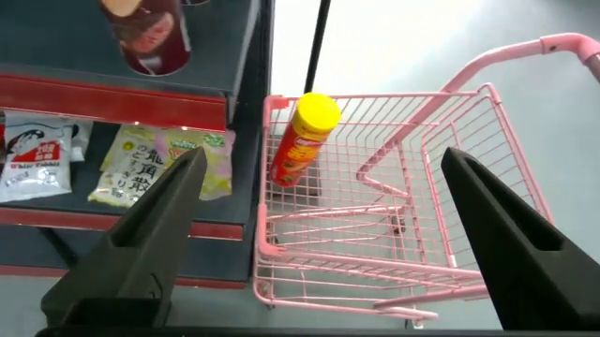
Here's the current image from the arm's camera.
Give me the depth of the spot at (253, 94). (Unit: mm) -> 747 mm.
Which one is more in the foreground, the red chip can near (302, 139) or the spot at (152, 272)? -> The spot at (152, 272).
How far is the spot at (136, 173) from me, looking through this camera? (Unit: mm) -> 681 mm.
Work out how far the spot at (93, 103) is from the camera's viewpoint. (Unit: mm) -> 311 mm.
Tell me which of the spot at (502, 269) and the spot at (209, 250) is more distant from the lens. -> The spot at (209, 250).
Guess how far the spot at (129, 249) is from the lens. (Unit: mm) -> 75 mm.
